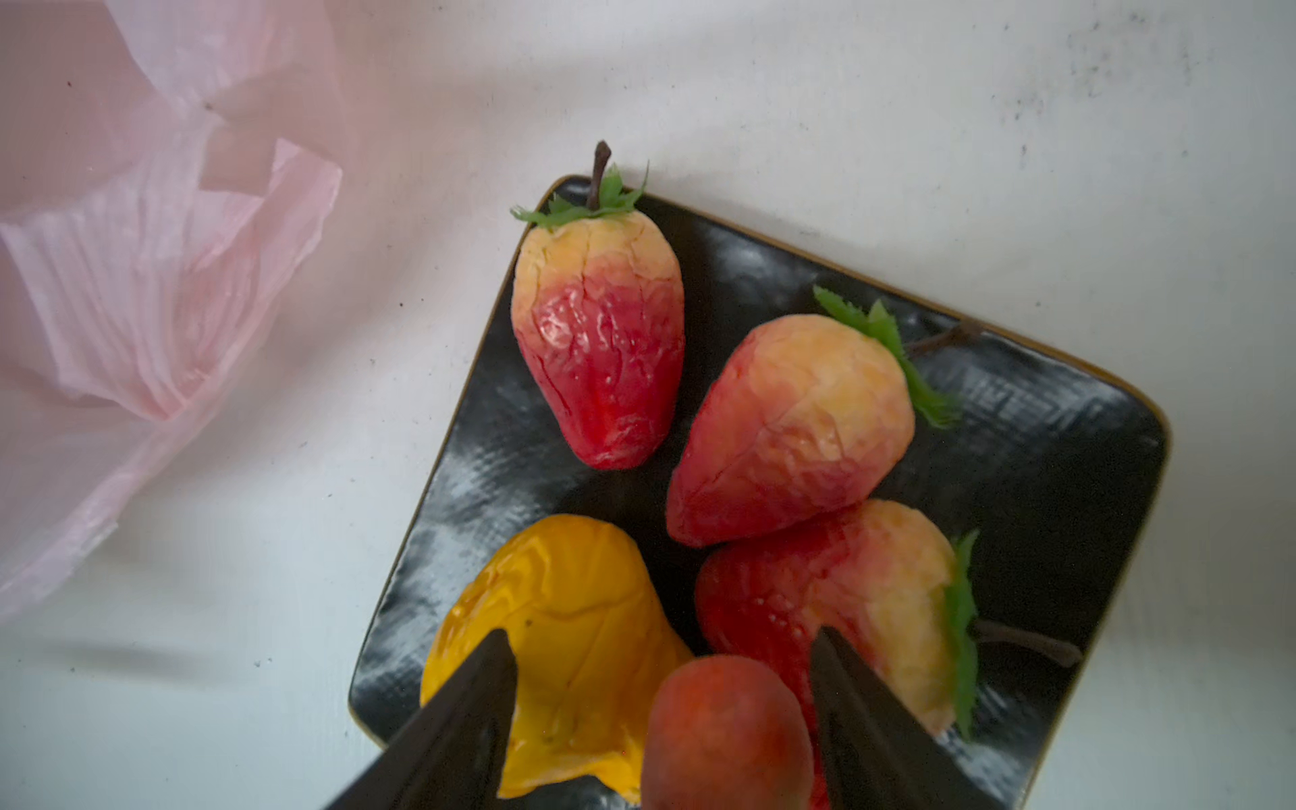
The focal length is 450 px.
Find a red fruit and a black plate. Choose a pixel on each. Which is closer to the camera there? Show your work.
Red fruit: at (803, 426), depth ≈ 9.9 cm
Black plate: at (1046, 468), depth ≈ 12.7 cm
Compare the depths: 9.9 < 12.7
Closer to the camera: red fruit
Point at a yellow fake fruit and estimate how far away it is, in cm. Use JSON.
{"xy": [564, 588], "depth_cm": 10.9}
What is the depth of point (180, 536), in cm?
21.4
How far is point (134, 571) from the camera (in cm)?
21.8
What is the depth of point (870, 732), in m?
0.068
